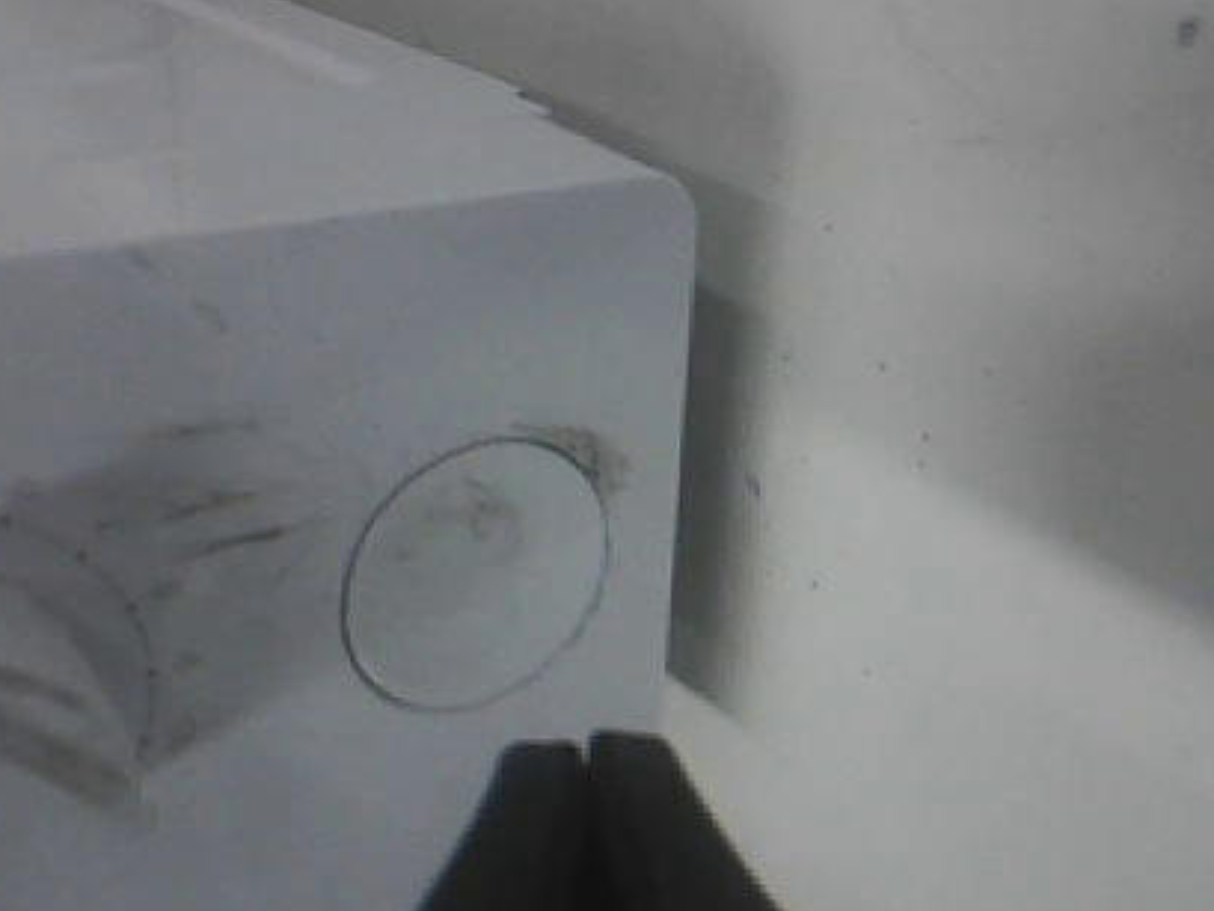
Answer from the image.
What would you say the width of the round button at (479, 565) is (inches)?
1.4 inches.

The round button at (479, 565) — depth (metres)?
0.172 metres.

